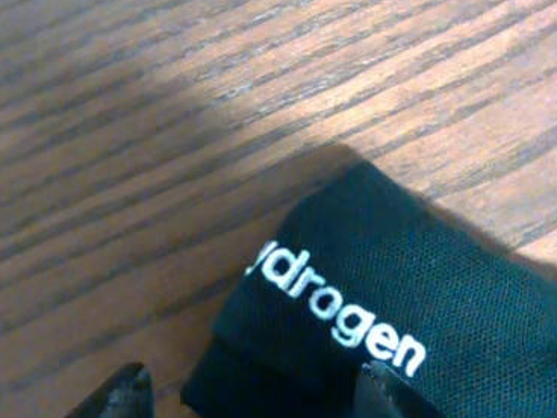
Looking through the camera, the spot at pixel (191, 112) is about 12 centimeters away.
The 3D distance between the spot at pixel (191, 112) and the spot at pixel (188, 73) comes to 1 centimeter.
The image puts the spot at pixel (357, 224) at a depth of 10 centimeters.
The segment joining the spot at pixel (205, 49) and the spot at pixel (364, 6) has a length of 4 centimeters.
